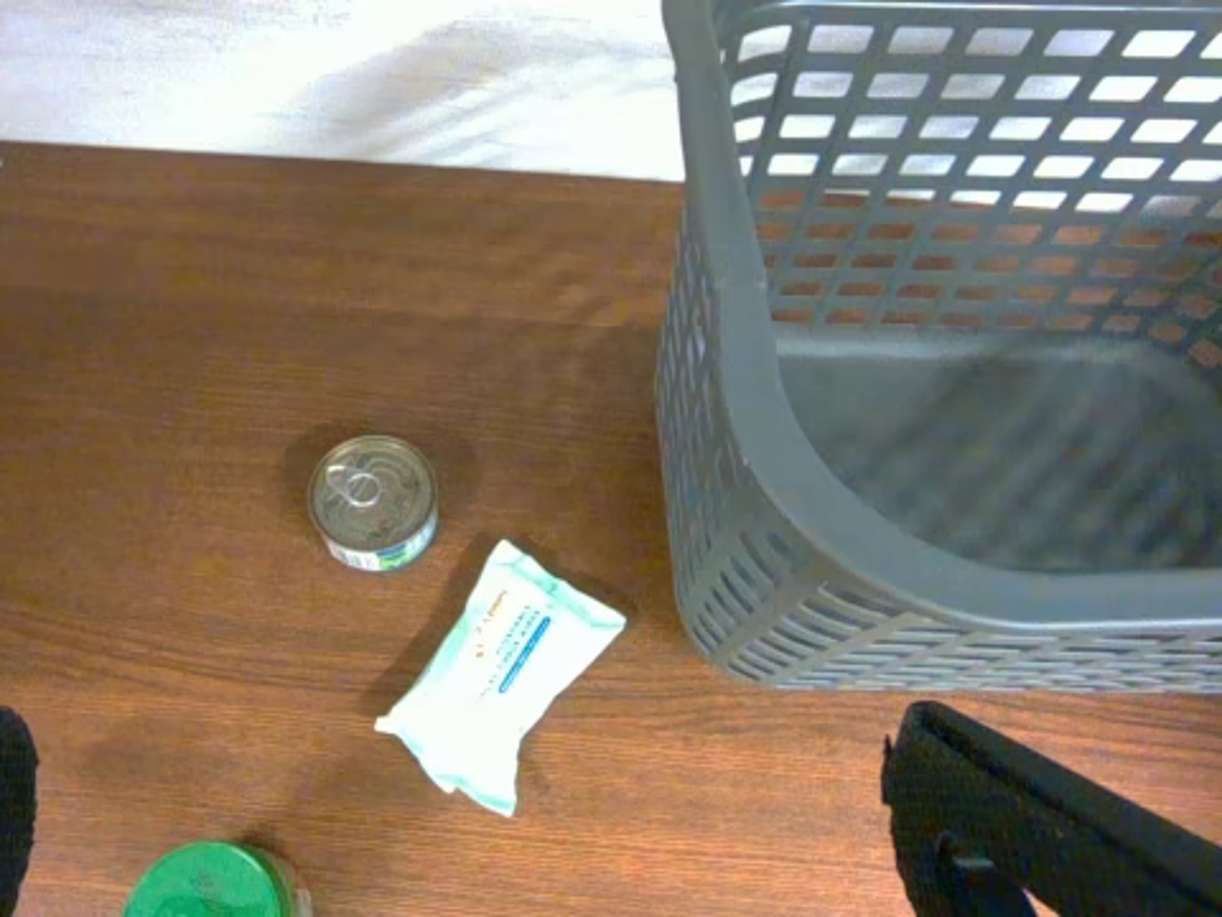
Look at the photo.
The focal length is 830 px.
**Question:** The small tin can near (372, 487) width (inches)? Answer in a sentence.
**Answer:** A grasp on the small tin can near (372, 487) requires a jaw opening of about 2.9 inches.

